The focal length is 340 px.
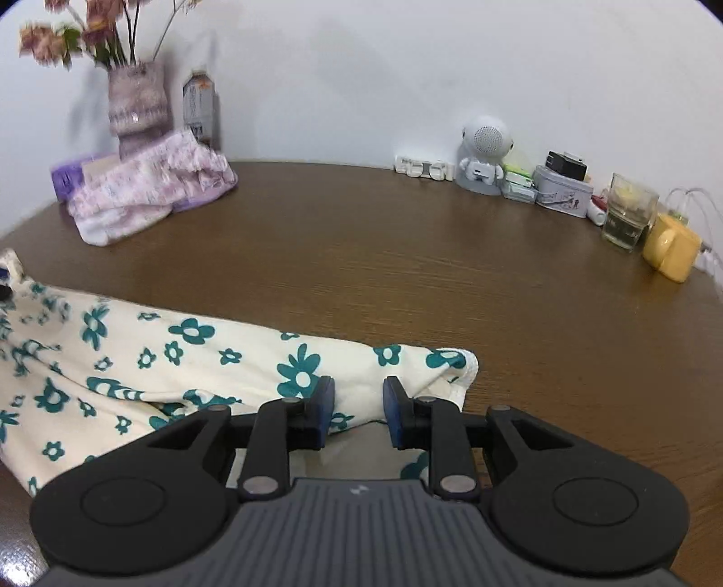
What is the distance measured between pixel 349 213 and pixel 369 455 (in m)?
0.302

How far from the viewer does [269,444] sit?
0.072 m

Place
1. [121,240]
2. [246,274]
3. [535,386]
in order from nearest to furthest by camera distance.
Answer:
[535,386]
[246,274]
[121,240]

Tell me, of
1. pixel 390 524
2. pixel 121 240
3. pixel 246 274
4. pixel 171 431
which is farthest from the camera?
pixel 121 240

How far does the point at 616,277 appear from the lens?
0.327 m

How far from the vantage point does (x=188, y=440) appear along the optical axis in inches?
2.87

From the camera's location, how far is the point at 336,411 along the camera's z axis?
151 mm

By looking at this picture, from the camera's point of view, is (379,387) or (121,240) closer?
(379,387)

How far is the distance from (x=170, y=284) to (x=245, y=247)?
0.084 meters

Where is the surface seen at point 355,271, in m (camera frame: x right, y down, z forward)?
(-0.005, -0.030, 0.284)

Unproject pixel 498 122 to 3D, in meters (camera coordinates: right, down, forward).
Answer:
(0.222, -0.299, 0.456)

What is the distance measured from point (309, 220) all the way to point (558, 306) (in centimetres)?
27.0

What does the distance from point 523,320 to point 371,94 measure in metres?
0.482

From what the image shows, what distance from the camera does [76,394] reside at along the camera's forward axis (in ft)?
0.461

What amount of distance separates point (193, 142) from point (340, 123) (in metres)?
0.262

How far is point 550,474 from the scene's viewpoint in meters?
0.052

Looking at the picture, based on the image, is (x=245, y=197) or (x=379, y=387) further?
(x=245, y=197)

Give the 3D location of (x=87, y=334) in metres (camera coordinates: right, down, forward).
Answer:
(-0.186, 0.019, 0.174)

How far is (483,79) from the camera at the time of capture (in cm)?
46.0

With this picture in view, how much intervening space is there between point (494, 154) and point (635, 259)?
0.283 metres

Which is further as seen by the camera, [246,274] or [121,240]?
[121,240]

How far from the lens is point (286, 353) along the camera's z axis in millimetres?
171

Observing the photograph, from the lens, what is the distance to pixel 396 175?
1.772 ft
